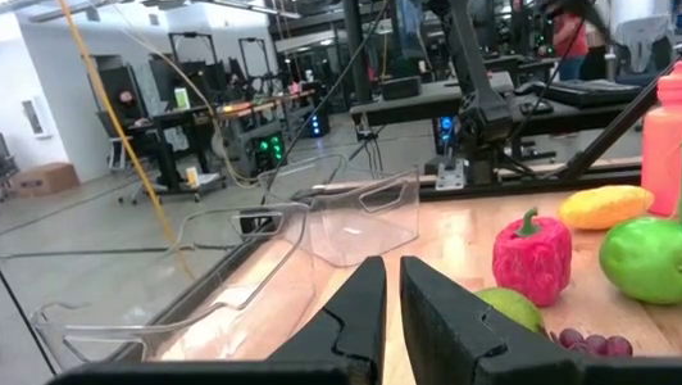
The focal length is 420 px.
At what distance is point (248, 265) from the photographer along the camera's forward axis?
2.033 ft

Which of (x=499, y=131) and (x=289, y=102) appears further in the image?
(x=289, y=102)

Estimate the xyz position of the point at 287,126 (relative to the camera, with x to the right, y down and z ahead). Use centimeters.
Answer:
(-65.3, -81.2, 514.5)

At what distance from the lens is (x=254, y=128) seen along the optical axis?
4.798 meters

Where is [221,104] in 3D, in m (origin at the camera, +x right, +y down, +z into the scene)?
(-1.306, -0.957, 4.569)

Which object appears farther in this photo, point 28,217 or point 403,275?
point 28,217

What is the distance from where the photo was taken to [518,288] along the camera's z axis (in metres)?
0.391

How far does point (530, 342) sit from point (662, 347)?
14.19 inches

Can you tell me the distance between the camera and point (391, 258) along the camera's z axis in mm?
560

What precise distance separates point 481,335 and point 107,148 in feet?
22.332

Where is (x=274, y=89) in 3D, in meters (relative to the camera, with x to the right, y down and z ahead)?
(-0.839, -1.313, 5.325)

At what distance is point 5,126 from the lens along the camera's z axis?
5421mm

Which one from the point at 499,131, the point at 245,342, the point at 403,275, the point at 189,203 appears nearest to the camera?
the point at 403,275

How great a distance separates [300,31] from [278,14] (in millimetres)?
354

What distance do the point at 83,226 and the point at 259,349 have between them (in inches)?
169.55

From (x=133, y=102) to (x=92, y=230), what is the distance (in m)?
1.496

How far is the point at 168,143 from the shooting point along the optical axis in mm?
4189

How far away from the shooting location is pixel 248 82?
5.080 meters

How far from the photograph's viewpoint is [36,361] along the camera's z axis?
1992 mm

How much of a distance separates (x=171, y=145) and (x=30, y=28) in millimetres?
2868

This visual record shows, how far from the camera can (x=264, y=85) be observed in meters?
5.308

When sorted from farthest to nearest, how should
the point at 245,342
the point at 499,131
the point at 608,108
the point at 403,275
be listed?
the point at 608,108
the point at 499,131
the point at 245,342
the point at 403,275

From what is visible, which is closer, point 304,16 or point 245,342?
point 245,342
